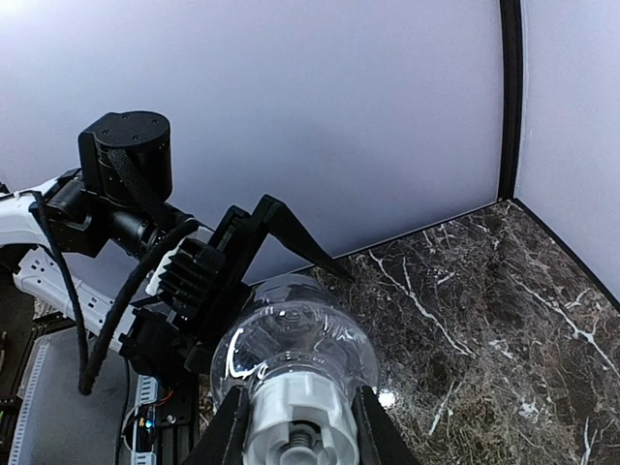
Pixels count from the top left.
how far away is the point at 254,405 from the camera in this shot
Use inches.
3.4 in.

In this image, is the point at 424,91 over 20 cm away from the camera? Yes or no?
yes

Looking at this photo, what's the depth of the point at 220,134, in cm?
It's roughly 50.0 cm from the lens.

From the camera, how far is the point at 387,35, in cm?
It's about 45.0 cm away.

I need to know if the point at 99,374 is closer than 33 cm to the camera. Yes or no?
no

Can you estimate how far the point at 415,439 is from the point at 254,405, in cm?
The distance is about 37.8 cm.

